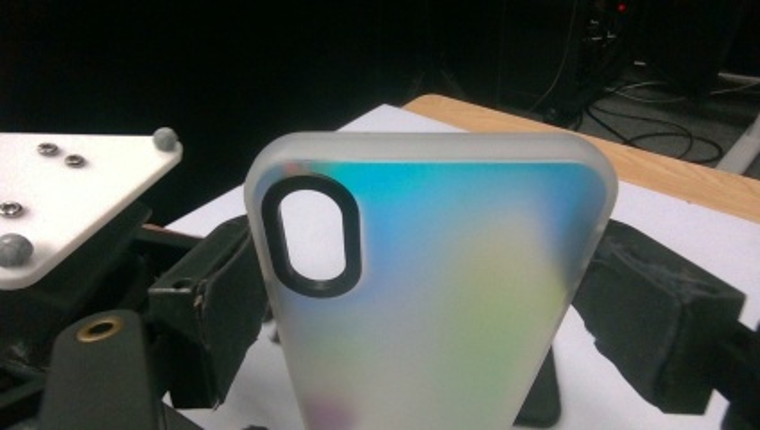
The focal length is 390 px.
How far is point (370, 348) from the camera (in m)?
0.090
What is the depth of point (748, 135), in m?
1.334
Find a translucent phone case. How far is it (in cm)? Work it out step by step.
Location: (431, 287)
Edges: (266, 281), (581, 281)
Span in pixels = 581 - 266 = 315 px
True span ≈ 6.5 cm
Distance from the camera = focal length * true span / span in pixels = 390 * 6.5 / 315 = 8.0 cm
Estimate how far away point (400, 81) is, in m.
1.553
